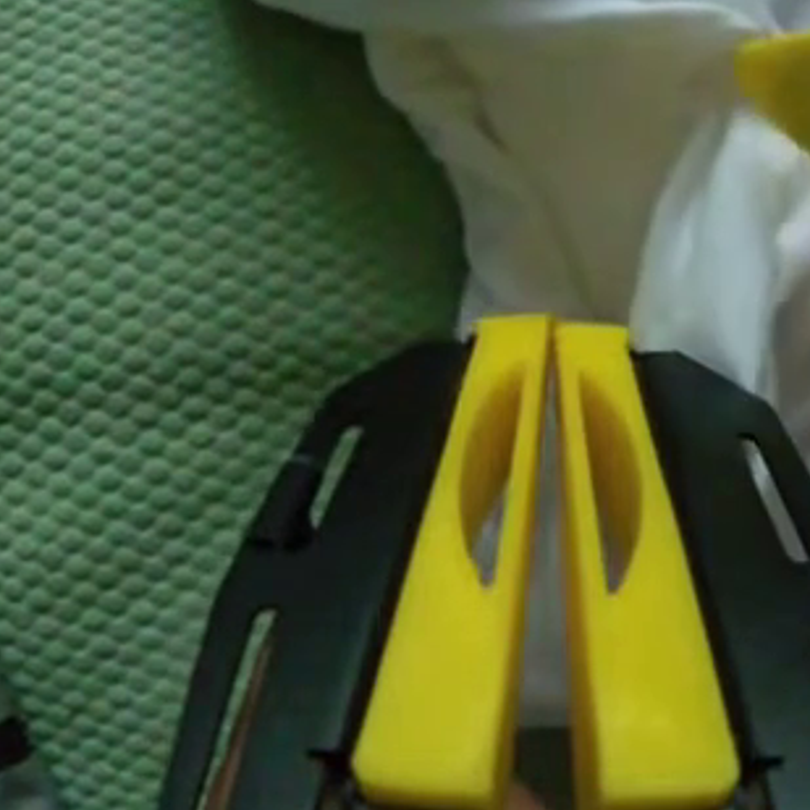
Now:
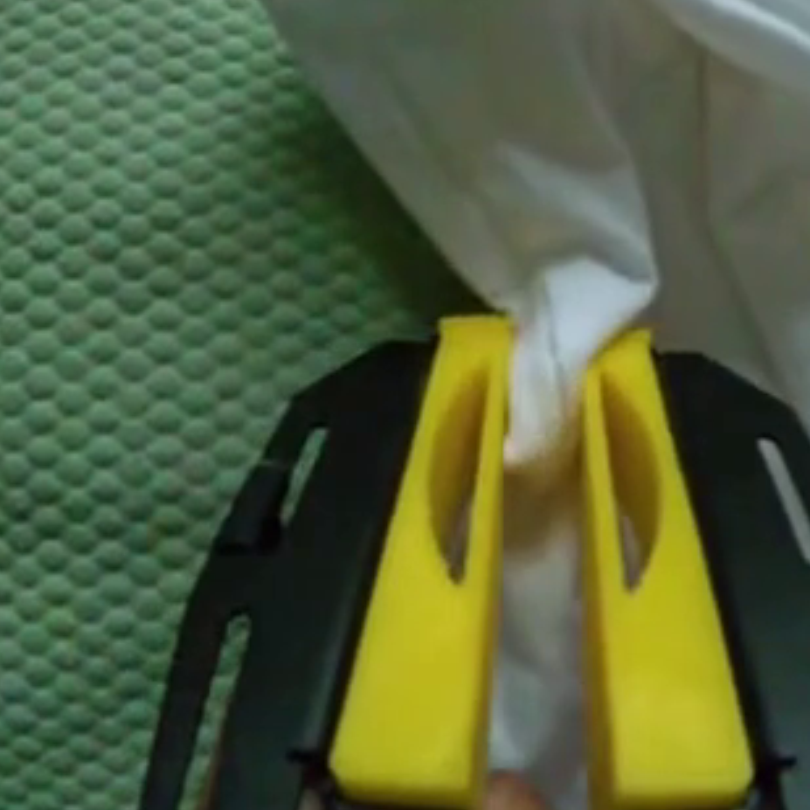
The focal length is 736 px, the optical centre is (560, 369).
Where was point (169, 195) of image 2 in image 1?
[164, 125]
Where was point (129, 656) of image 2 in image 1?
[168, 499]
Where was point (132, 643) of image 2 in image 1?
[170, 489]
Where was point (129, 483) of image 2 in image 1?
[157, 354]
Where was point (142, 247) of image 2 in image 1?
[147, 168]
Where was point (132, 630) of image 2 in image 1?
[169, 477]
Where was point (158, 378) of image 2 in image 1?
[172, 267]
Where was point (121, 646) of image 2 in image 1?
[161, 492]
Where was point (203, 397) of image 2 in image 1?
[209, 278]
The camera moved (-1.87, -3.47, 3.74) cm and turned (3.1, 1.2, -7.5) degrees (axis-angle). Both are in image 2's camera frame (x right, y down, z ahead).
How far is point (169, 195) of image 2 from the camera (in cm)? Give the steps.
Same point in image 1: (164, 125)
Lens distortion: too large to triangulate
Estimated depth ≈ 15.8 cm
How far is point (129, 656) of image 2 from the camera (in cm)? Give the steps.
Same point in image 1: (168, 499)
Lens distortion: too large to triangulate
Estimated depth ≈ 14.5 cm
